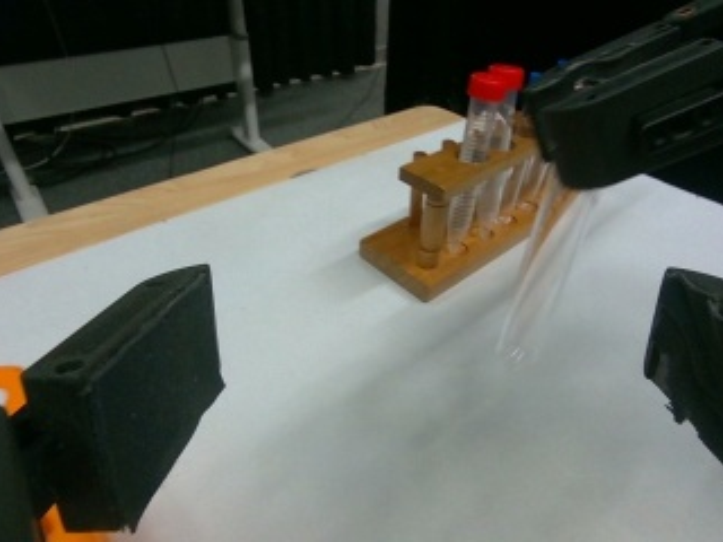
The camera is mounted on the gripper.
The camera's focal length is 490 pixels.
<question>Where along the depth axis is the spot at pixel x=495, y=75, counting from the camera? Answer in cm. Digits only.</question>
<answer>28.3</answer>
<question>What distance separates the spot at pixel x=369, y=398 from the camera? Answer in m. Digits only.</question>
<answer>0.263</answer>
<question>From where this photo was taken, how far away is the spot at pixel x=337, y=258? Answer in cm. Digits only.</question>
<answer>35.7</answer>
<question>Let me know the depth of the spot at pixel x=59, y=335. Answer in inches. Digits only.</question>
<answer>11.6</answer>
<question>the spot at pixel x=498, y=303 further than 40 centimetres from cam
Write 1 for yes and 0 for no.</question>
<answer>0</answer>
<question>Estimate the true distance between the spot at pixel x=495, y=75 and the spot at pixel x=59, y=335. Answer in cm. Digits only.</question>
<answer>29.8</answer>
